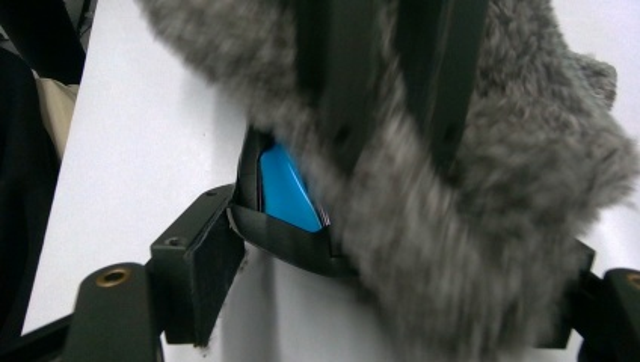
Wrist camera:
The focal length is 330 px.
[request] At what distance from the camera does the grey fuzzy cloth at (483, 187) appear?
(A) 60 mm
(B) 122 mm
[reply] A
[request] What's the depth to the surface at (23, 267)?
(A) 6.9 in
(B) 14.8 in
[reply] A
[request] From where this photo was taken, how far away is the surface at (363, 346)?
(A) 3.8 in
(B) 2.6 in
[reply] A
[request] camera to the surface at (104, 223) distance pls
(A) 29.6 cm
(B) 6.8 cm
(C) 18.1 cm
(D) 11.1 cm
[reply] D
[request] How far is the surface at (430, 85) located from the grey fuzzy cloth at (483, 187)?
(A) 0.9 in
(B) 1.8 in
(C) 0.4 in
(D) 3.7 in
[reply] A
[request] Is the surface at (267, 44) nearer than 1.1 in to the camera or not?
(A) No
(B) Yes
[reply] A
